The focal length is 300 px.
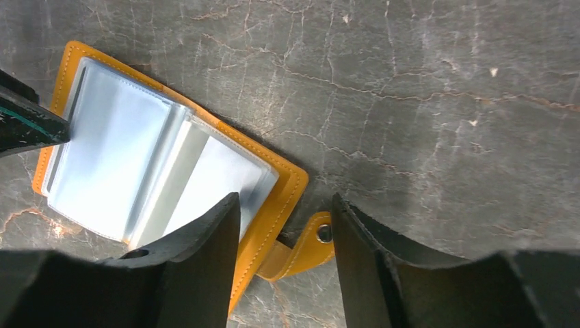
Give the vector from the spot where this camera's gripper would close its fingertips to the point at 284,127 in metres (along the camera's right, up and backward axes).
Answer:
(-0.001, 0.037, -0.010)

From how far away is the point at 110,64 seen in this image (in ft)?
0.556

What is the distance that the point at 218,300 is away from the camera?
0.098 metres

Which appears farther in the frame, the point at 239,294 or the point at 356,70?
the point at 239,294

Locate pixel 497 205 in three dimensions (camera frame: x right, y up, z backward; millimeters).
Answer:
(99, -19, -139)

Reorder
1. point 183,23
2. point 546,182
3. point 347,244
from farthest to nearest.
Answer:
point 183,23, point 546,182, point 347,244

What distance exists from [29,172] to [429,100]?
0.263m

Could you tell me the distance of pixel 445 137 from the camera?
0.462 feet

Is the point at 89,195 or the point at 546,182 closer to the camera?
the point at 546,182

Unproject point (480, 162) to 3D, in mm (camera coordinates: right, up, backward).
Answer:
(91, 1, -138)

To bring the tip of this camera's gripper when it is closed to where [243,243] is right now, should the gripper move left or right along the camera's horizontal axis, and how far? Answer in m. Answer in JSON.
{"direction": "left", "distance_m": 0.022}

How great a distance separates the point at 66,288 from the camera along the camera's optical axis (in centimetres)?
3.7

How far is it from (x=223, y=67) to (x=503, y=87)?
0.138 m

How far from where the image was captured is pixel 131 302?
0.167 ft

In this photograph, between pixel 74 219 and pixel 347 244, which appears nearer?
pixel 347 244

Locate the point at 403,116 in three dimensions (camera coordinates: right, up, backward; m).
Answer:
(0.056, 0.024, -0.144)

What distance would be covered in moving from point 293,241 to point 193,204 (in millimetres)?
59

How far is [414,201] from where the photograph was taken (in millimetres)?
148

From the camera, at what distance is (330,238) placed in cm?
15.7

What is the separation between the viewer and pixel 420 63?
139 millimetres

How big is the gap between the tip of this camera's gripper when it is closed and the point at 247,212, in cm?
2.2

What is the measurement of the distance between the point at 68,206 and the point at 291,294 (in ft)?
0.480

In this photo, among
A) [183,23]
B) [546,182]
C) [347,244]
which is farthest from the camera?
[183,23]

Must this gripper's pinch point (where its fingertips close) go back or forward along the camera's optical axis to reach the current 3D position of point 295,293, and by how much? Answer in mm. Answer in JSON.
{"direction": "forward", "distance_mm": 20}

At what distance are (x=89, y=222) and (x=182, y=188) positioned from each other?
0.068 metres

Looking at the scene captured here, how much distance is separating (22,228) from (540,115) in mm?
329

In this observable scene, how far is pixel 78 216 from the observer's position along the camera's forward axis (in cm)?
18.0
